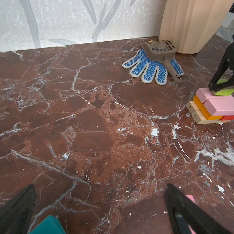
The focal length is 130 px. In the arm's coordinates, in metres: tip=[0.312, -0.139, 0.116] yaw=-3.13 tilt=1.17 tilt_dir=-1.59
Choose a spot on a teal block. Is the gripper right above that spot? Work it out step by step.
Teal block: pixel (48, 225)
Going straight down, the gripper lands at: (93, 212)
Gap right in the image ≈ -0.048 m
Gap up in the image ≈ -0.014 m
Image right, in the arm's axes = (cos(yaw), sin(yaw)) = (cos(-3.13), sin(-3.13)) = (-1.000, -0.012)
Image up, in the arm's axes = (-sin(yaw), cos(yaw)) = (0.012, -1.000)
Move = gap right · image right + gap up · image up = -0.048 · (-1.000, -0.012) + (-0.014) · (0.012, -1.000) = (0.048, 0.015) m
New position = tip + move = (0.312, -0.139) + (0.048, 0.015) = (0.360, -0.124) m
Distance to move = √(0.048² + 0.015²) = 0.050 m
Lined up (within 0.02 m)? 0.050 ≥ 0.02, so no
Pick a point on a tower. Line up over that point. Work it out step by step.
Tower: pixel (216, 107)
Going straight down, the gripper lands at: (93, 212)
Gap right in the image ≈ 0.228 m
Gap up in the image ≈ 0.146 m
Image right, in the arm's axes = (cos(yaw), sin(yaw)) = (cos(-3.13), sin(-3.13)) = (-1.000, -0.012)
Image up, in the arm's axes = (-sin(yaw), cos(yaw)) = (0.012, -1.000)
Move = gap right · image right + gap up · image up = 0.228 · (-1.000, -0.012) + 0.146 · (0.012, -1.000) = (-0.226, -0.149) m
New position = tip + move = (0.312, -0.139) + (-0.226, -0.149) = (0.086, -0.288) m
Distance to move = √((-0.226)² + (-0.149)²) = 0.271 m
Already lined up (within 0.02 m)? 0.271 ≥ 0.02, so no
